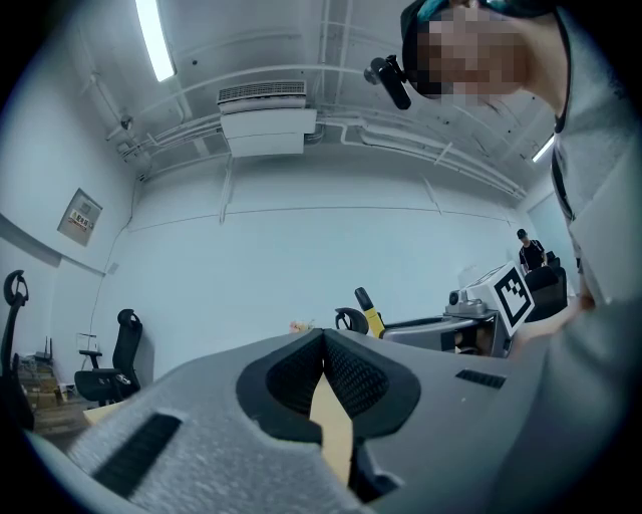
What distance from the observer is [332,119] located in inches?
51.53

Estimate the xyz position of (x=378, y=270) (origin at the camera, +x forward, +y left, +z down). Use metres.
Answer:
(1.333, -0.532, 0.157)

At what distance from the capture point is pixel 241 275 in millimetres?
1223

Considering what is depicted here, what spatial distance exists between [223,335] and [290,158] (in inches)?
85.39

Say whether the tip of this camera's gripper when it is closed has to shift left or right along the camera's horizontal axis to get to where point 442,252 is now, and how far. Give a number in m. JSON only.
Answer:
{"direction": "right", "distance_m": 1.393}

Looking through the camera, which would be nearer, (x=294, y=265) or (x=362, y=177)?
(x=294, y=265)

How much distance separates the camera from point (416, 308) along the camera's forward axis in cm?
121.6

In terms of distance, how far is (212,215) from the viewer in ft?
4.69

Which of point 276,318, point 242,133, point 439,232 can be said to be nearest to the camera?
point 276,318

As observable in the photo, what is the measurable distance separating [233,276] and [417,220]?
6.707 feet

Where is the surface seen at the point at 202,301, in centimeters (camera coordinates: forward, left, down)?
(110.5, 104.7, 42.7)

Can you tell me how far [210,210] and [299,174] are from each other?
1131mm

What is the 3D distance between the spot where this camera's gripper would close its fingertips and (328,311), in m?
1.14

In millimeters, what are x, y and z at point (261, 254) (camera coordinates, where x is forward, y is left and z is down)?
(1310, 534, 9)

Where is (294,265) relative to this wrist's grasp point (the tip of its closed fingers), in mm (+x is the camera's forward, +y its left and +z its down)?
(1186, 236, 51)

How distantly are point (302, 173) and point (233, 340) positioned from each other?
1900 millimetres

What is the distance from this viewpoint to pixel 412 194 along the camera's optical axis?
1.76m

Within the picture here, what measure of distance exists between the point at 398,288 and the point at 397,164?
1896mm

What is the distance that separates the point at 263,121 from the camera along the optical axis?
1.23 meters

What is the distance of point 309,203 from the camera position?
1560 millimetres

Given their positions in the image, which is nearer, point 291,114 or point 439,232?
point 291,114

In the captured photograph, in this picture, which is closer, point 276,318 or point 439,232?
point 276,318

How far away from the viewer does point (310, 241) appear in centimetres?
139.2

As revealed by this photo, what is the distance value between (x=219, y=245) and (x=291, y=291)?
33.34 inches

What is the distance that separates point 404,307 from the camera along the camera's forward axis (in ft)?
3.99

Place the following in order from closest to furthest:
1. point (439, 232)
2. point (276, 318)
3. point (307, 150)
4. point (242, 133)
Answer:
point (276, 318)
point (242, 133)
point (439, 232)
point (307, 150)

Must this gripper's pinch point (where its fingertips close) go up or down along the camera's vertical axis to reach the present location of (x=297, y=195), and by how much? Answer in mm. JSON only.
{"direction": "up", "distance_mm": 694}
